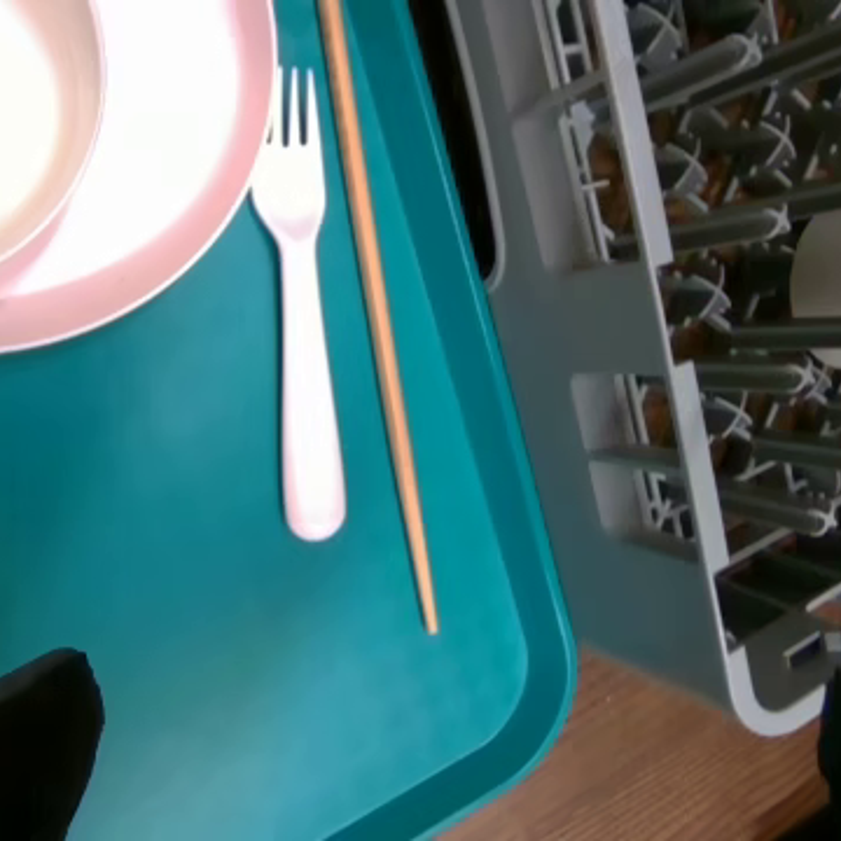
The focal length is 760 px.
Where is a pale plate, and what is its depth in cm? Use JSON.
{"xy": [192, 47], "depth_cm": 24.1}
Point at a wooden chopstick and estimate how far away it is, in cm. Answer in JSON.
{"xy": [337, 33], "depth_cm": 26.1}
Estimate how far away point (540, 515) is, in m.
0.31
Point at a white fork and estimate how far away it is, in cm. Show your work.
Position in the image: (290, 167)
Edges: (280, 68), (311, 539)
Span in pixels = sqrt((311 - 280)**2 + (539 - 68)**2) = 472 px
Physical span ~ 16.3 cm
Depth = focal length * physical span / span in pixels = 760 * 16.3 / 472 = 26.2 cm
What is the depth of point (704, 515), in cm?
23.0
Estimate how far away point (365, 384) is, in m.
0.28
